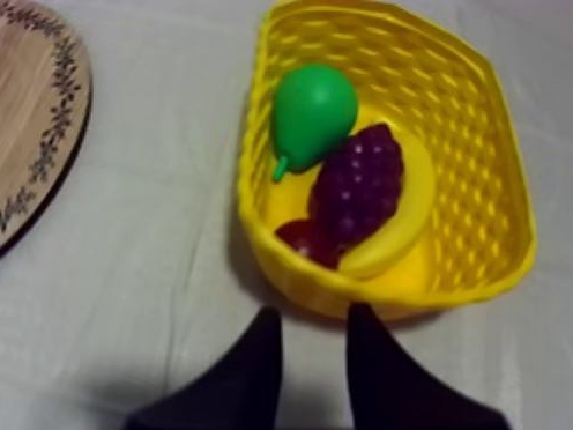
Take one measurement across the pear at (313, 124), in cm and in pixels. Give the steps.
Physical size ≈ 7.5 cm
Edges: (313, 64), (313, 165)
Size in pixels = 165 - 64 = 101 px
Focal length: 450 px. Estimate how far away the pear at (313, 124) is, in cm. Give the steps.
Depth = focal length * physical size / size in pixels = 450 * 7.5 / 101 = 33.4 cm
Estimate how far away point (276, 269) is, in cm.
22.4
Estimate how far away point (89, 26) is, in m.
0.346
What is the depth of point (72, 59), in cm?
31.1
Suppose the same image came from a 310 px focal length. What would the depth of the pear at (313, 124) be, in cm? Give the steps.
Depth = focal length * physical size / size in pixels = 310 * 7.5 / 101 = 23.0 cm
